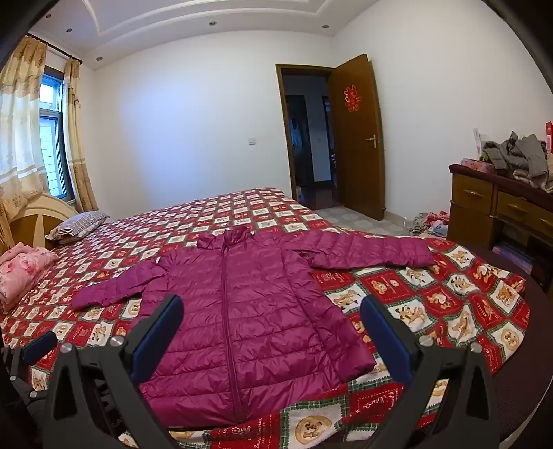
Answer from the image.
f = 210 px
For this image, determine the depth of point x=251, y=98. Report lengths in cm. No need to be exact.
219 cm
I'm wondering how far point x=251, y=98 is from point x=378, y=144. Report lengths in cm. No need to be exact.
159 cm
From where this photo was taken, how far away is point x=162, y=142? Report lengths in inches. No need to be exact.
82 in
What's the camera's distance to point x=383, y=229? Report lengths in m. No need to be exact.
2.08 m
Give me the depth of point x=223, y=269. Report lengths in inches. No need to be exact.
22 in
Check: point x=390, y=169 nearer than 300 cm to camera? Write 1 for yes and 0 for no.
1
